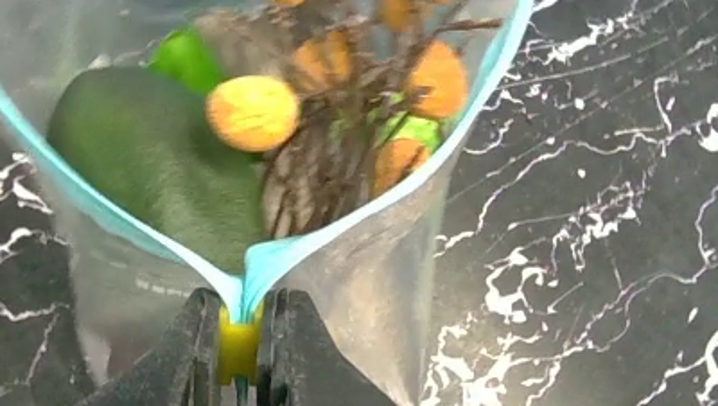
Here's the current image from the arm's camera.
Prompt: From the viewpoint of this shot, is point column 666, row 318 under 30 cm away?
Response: no

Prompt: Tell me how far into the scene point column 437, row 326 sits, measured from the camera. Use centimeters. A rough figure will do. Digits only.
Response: 42

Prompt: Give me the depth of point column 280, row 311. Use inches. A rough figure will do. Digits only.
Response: 5

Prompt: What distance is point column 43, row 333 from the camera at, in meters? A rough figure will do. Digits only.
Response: 0.37

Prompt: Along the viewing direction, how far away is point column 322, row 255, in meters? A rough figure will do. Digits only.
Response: 0.14

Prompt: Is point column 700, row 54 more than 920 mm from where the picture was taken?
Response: no

